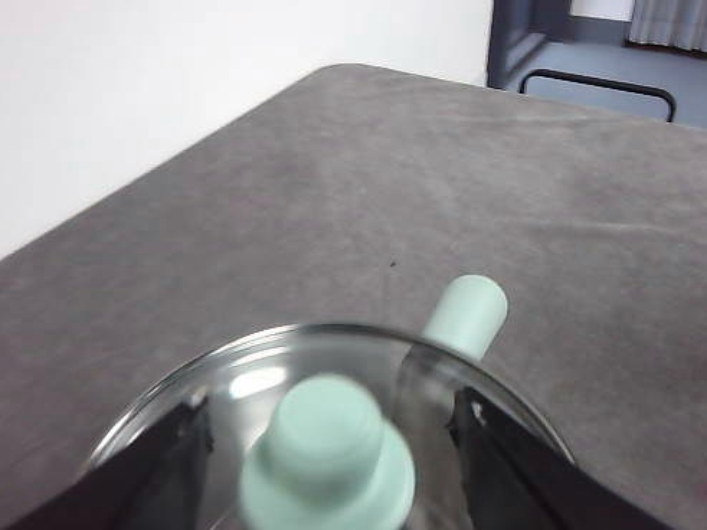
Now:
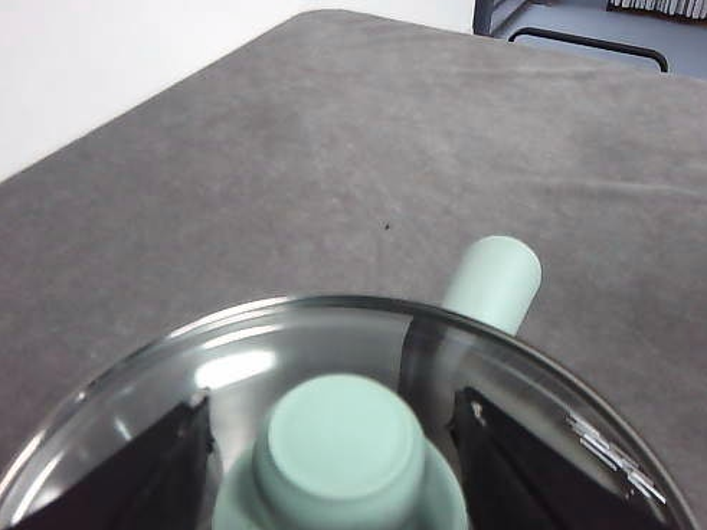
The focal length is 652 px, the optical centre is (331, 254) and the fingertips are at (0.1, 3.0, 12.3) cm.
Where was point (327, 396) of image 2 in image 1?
[322, 392]
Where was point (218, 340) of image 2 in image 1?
[244, 359]
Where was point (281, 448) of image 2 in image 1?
[287, 424]
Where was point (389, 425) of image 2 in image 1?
[357, 407]
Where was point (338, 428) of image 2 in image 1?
[328, 411]
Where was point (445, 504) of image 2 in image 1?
[398, 462]
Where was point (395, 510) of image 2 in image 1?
[361, 462]
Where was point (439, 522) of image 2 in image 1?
[394, 474]
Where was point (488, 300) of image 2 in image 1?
[461, 328]
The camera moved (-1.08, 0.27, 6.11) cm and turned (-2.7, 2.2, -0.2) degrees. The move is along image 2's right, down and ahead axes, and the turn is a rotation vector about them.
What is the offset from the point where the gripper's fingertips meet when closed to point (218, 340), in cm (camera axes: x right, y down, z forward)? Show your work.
Same point in image 1: (244, 359)
Lens distortion: small, but the parallax is too slight for a reliable depth
Depth by eye ≈ 19.3 cm
Right of the camera = (x − centre x) × depth / focal length = (218 − 331) × 19.3 / 652 = -3.3 cm
Down from the camera = (y − centre y) × depth / focal length = (340 − 254) × 19.3 / 652 = 2.5 cm
Offset = (right, down, depth) − fingertips = (-3.3, 2.5, 19.3) − (0.1, 3.0, 12.3) = (-3.4, -0.5, 7.0) cm
Between the fingers? no
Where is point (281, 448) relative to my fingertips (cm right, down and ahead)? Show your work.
Same point in image 1: (287, 424)
Lens distortion: small
With the camera's turn undone = (287, 424) rotated by (2.7, -2.2, 0.2) degrees = (262, 392)
Shift in y = 392 − 448 = -56 px
Pixels from centre = 392 − 254 = 138 px
Depth = (focal length × move down − pixels from centre × move ahead) / shift = (652 × 0.27 − 138 × 6.11) / (-56) = (176.04 − 843.18) / (-56) = -667.14 / (-56) = 11.9 cm
Right of the camera = (x − centre x) × depth / focal length = (281 − 331) × 11.9 / 652 = -0.9 cm
Down from the camera = (y − centre y) × depth / focal length = (448 − 254) × 11.9 / 652 = 3.5 cm
Offset = (right, down, depth) − fingertips = (-0.9, 3.5, 11.9) − (0.1, 3.0, 12.3) = (-1.0, 0.5, -0.4) cm
Between the fingers? yes
